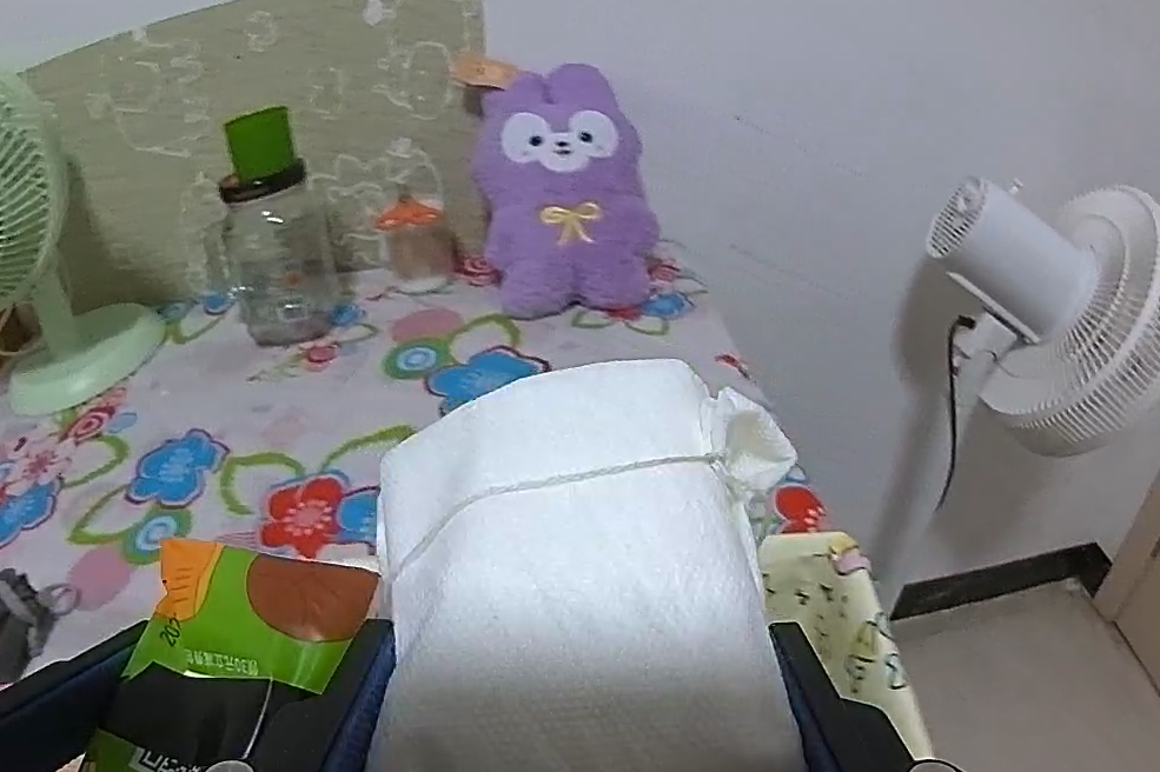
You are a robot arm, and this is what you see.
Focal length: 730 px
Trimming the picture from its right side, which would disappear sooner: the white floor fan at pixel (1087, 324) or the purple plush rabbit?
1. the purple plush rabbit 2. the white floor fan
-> 2
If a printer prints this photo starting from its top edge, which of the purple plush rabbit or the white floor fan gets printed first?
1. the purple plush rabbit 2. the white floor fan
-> 1
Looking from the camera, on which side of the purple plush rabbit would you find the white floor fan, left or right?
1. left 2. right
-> 2
